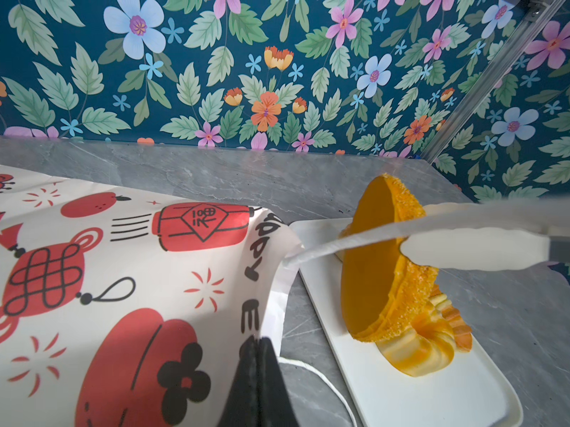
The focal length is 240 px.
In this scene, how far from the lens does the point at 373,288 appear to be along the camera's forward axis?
248mm

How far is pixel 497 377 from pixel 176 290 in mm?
425

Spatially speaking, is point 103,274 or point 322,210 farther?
point 322,210

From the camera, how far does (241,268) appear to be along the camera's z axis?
133 millimetres

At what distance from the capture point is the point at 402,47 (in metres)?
0.570

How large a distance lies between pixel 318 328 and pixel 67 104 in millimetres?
534

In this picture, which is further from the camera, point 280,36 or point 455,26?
point 455,26

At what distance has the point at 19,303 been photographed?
4.79 inches

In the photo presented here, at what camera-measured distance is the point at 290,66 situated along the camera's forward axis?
49.9 centimetres

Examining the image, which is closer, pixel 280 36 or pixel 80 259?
pixel 80 259

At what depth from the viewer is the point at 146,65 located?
39.7 centimetres

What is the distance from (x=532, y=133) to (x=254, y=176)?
0.694 m

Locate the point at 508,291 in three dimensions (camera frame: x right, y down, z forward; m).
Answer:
(0.407, 0.134, 0.487)

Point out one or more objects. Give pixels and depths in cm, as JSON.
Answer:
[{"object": "paper bag", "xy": [79, 277], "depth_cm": 13.2}]

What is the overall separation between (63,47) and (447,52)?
0.797 metres

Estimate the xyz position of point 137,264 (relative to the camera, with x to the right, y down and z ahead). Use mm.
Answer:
(-92, 29, 139)

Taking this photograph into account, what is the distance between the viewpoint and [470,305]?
1.407 ft

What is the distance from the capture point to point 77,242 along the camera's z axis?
148 mm
